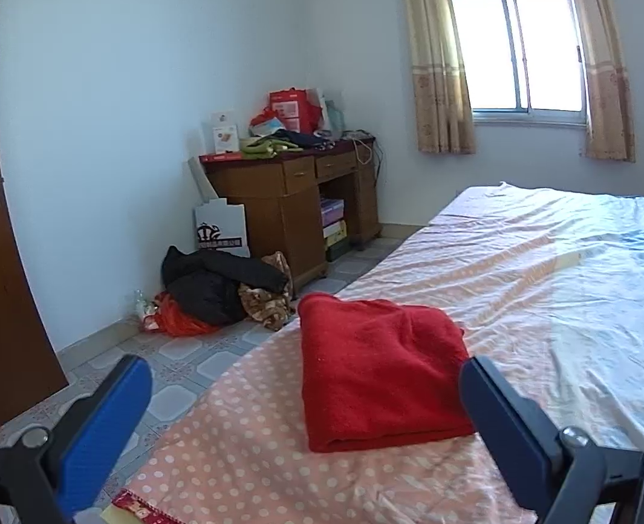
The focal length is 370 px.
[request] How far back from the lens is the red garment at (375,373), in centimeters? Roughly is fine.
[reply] 38
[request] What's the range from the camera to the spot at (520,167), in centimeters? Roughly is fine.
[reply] 218
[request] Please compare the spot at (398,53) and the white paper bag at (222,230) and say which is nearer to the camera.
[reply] white paper bag at (222,230)
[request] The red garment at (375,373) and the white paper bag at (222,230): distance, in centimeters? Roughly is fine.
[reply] 179
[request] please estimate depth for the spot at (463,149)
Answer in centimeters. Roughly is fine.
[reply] 229
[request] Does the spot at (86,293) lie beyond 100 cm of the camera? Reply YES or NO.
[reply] YES
